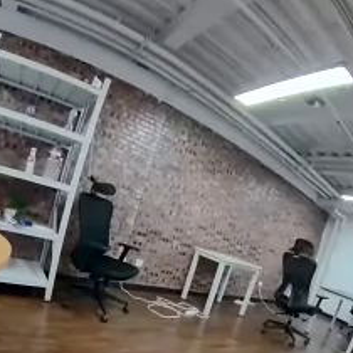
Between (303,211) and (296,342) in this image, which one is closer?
(296,342)

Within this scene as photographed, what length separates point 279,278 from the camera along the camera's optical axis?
14.971 ft

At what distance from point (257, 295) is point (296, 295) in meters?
1.806

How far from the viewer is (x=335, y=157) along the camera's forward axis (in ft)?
12.762

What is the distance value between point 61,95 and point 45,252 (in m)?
1.611

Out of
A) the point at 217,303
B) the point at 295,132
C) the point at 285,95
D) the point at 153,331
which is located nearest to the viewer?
the point at 153,331

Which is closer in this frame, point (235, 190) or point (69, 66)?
point (69, 66)

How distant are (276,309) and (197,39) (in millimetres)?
4379

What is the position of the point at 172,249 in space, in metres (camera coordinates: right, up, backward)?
(-0.054, -0.958, -3.236)

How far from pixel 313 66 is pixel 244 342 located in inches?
117.79

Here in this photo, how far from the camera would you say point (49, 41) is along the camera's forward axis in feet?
8.173

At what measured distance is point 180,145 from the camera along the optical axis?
332.0 centimetres

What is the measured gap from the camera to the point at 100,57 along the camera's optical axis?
2776 mm

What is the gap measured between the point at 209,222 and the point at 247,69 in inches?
80.79

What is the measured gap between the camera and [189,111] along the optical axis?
132.65 inches

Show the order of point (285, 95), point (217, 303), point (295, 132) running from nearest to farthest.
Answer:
point (285, 95)
point (217, 303)
point (295, 132)

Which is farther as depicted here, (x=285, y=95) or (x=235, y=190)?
(x=235, y=190)

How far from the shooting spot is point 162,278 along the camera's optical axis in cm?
314.3

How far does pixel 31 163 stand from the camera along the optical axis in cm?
187.2

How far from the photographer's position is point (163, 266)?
316.3cm

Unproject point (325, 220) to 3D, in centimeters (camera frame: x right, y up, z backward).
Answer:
(351.4, -88.1, -546.1)

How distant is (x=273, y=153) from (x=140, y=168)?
217.7 cm

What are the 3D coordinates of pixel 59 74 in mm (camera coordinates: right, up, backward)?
(-914, 860, -1974)
